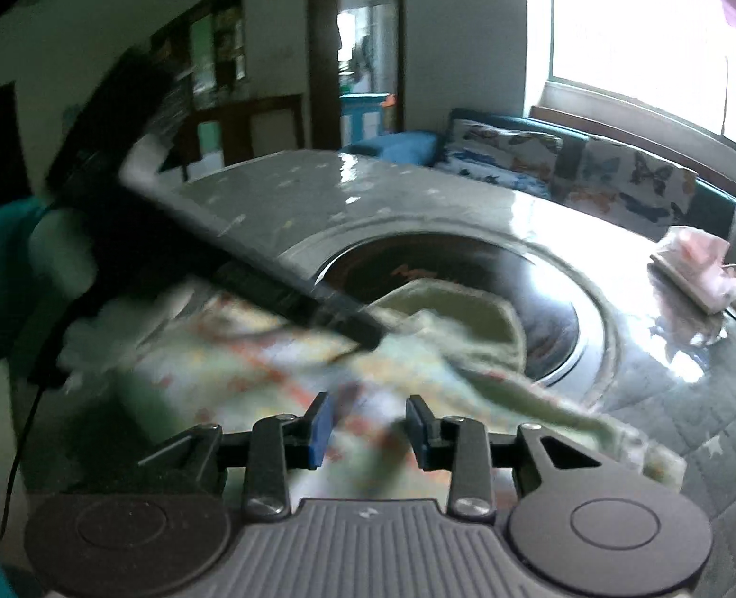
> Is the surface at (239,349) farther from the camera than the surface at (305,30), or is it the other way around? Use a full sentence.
Of the pair the surface at (239,349) and the surface at (305,30), the one farther out is the surface at (305,30).
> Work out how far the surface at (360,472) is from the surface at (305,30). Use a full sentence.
The surface at (305,30) lies at a distance from the surface at (360,472) of about 10 ft.
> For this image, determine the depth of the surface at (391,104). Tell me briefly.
The surface at (391,104) is at a depth of 11 ft.
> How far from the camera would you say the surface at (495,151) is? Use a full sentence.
Seen from the camera, the surface at (495,151) lies at a depth of 5 ft.
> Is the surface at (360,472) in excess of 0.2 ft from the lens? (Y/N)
Y
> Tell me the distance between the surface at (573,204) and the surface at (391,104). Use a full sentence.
The distance of the surface at (573,204) from the surface at (391,104) is about 9 ft.
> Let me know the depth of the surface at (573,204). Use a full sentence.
Relative to the camera, the surface at (573,204) sits at a depth of 5 ft.
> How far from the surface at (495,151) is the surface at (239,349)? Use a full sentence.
The real-world distance between the surface at (239,349) and the surface at (495,151) is approximately 6 ft.
